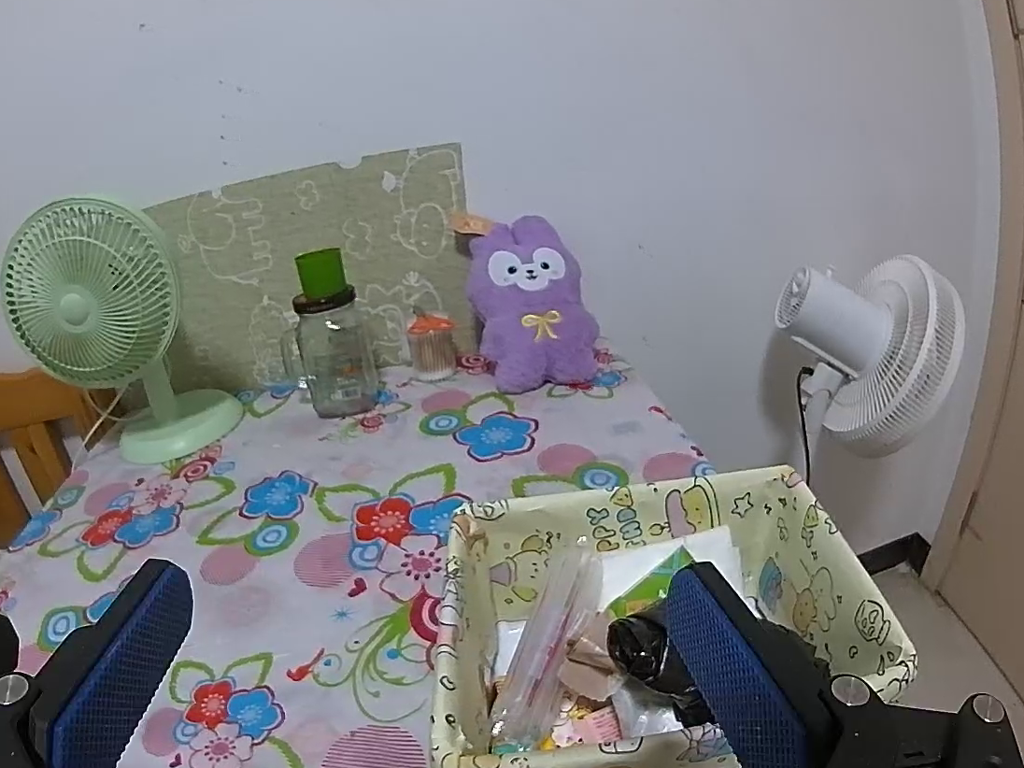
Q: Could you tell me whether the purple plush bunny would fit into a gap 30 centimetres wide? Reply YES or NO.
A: YES
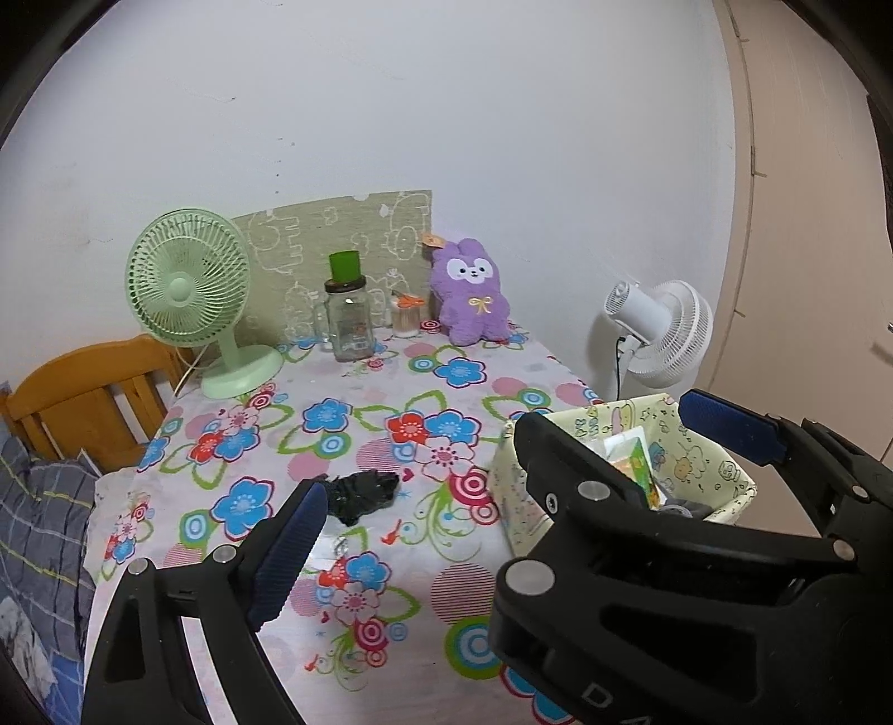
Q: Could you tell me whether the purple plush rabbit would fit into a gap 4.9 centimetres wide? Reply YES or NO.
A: NO
